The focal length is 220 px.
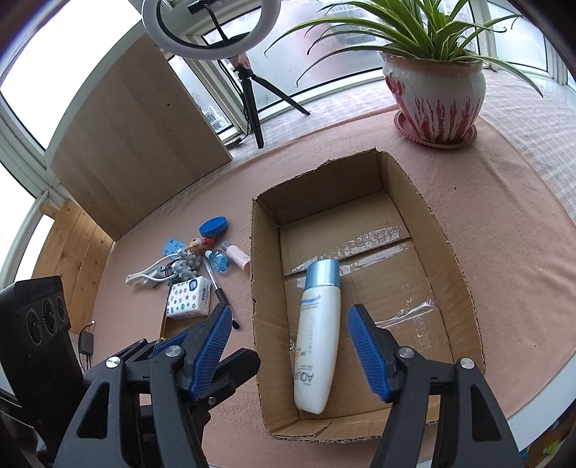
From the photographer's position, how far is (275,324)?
0.208 m

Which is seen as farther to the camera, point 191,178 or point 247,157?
point 191,178

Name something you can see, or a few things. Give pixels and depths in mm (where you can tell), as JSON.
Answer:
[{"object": "cardboard box", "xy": [450, 252], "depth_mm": 139}, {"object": "pink tablecloth", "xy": [504, 252]}]

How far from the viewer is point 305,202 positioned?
275 millimetres

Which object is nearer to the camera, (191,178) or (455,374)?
(455,374)

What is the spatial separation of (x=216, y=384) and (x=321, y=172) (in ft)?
0.753

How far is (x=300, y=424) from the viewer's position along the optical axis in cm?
15.3

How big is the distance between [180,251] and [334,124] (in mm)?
364

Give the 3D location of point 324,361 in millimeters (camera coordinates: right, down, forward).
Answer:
(29, 92, 168)

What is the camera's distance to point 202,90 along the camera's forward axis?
17.36 inches

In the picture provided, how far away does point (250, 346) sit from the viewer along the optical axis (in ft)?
0.791

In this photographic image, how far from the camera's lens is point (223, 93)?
0.422 metres

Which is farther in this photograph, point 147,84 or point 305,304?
point 147,84

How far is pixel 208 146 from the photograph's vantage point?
17.82 inches

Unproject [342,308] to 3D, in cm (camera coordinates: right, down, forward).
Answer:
(5.4, 5.9, 21.6)

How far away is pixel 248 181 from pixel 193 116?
21.7 cm

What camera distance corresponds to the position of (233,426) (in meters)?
0.194

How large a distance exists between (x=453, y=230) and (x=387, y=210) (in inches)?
3.33
